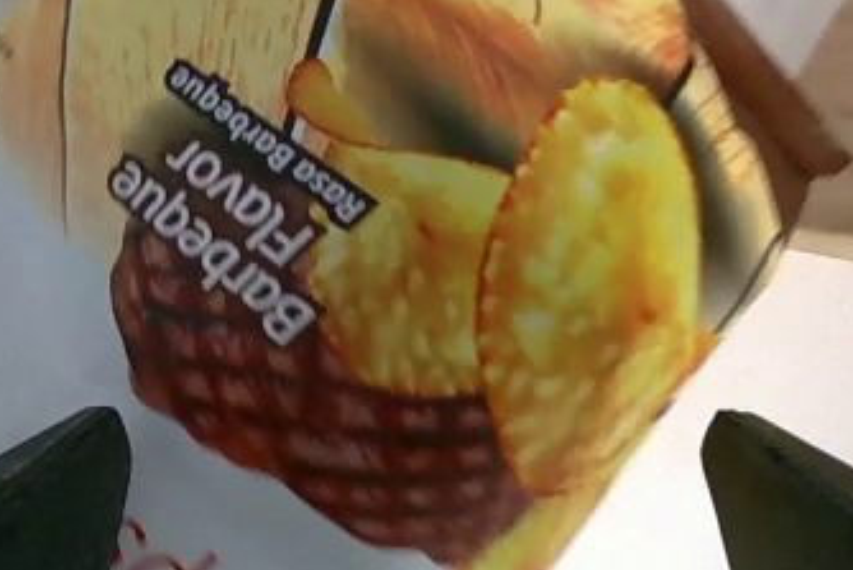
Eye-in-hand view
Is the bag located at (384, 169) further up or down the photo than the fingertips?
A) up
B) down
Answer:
A)
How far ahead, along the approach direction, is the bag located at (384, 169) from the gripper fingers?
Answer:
3.0 cm
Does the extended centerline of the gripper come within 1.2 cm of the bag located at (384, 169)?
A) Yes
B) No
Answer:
B)
